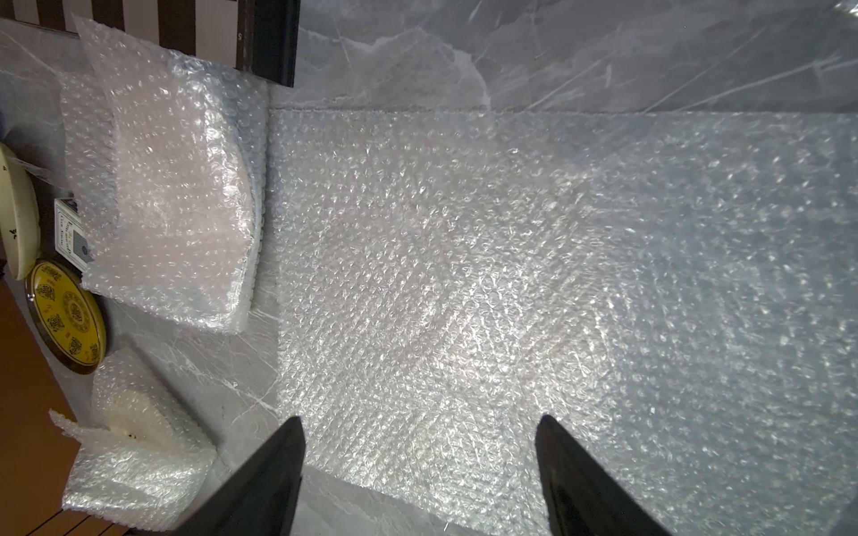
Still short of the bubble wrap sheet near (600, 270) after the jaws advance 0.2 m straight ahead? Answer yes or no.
No.

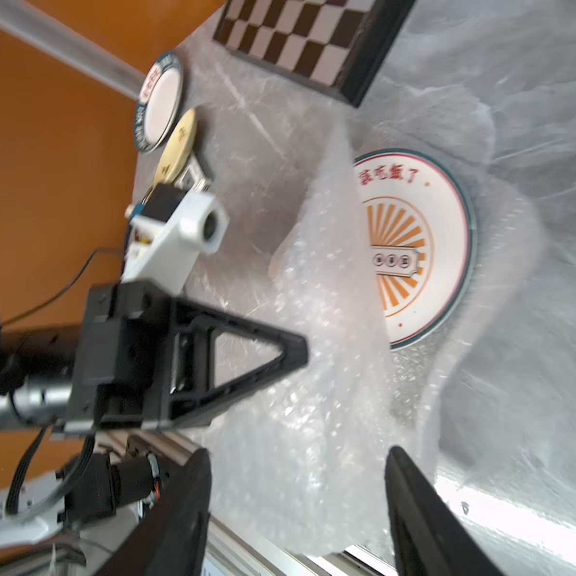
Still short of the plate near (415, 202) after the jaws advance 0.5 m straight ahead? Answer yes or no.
No.

